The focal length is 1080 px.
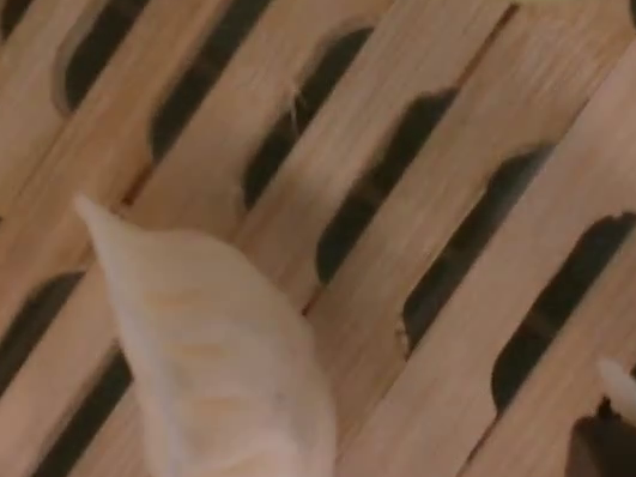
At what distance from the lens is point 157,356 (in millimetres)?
132

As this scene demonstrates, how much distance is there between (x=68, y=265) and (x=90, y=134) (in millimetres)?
19

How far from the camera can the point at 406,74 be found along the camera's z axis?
0.494 ft

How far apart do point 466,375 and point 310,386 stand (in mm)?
21

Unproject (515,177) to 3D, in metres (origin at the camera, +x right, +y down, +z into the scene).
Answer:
(0.027, -0.008, 0.149)

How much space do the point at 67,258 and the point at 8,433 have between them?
2.7 cm

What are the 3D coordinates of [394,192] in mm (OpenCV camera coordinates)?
(10, -6, 149)

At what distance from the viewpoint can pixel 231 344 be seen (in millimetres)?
135

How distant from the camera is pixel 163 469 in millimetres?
127

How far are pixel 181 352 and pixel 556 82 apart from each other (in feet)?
0.20

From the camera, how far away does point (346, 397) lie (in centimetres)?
14.7

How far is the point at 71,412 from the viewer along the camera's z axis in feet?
0.51

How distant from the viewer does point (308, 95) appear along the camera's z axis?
155mm

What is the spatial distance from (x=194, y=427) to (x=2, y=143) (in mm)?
58

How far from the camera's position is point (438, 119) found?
0.496 feet

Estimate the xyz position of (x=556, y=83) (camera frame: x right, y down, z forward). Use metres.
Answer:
(0.032, -0.021, 0.148)

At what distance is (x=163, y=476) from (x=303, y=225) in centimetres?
4.1

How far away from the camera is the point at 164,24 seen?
0.16 metres
